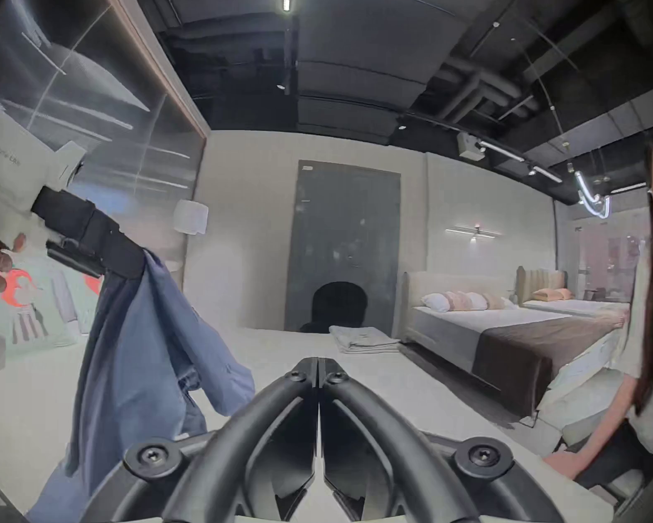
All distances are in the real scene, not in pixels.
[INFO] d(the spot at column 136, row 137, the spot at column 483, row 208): 4.62 m
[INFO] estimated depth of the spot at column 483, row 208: 3.27 m
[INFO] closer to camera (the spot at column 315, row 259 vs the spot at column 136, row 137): the spot at column 136, row 137
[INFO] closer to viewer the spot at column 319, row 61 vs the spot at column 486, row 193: the spot at column 319, row 61
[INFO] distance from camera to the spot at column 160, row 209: 2.06 m
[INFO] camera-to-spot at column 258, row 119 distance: 2.93 m
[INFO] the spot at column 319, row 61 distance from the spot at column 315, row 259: 2.24 m
